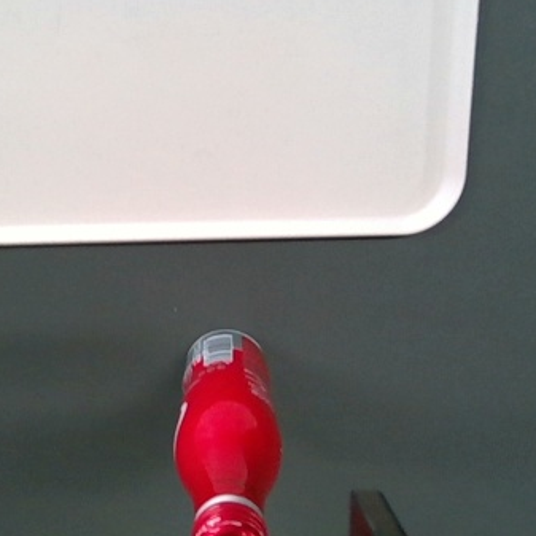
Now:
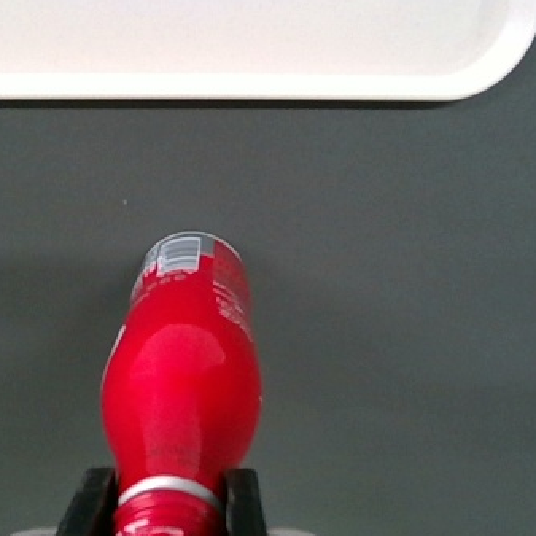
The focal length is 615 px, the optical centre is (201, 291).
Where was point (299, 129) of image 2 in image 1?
[300, 255]
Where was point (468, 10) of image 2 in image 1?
[415, 172]
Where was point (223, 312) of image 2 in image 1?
[253, 391]
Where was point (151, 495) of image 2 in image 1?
[219, 505]
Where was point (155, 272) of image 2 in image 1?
[201, 363]
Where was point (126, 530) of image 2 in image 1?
[207, 524]
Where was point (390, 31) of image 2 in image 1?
[361, 187]
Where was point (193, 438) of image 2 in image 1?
[238, 472]
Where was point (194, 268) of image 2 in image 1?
[230, 359]
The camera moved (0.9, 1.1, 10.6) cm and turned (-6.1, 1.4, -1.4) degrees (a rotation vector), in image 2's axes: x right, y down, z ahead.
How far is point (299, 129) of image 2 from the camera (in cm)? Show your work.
Same point in image 1: (300, 255)
Lens distortion: small
With the camera's turn undone = (300, 255) rotated by (6.1, -1.4, 1.4) degrees = (287, 191)
Disparity in y = 191 − 129 = 62 px
Pixels from centre = 191 − 291 = -100 px
Depth = (focal length × move down − pixels from centre × move ahead) ÷ disparity = (615 × 1.1 − (-100) × 10.6) ÷ 62 = (676.5 − (-1060)) ÷ 62 = 1736.5 ÷ 62 = 28.0 cm
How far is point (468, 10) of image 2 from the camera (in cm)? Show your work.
Same point in image 1: (415, 172)
Lens distortion: small
With the camera's turn undone = (415, 172) rotated by (6.1, -1.4, 1.4) degrees = (407, 109)
Disparity in y = 109 − 10 = 99 px
Pixels from centre = 109 − 291 = -182 px
Depth = (focal length × move down − pixels from centre × move ahead) ÷ disparity = (615 × 1.1 − (-182) × 10.6) ÷ 99 = (676.5 − (-1929.2)) ÷ 99 = 2605.7 ÷ 99 = 26.3 cm
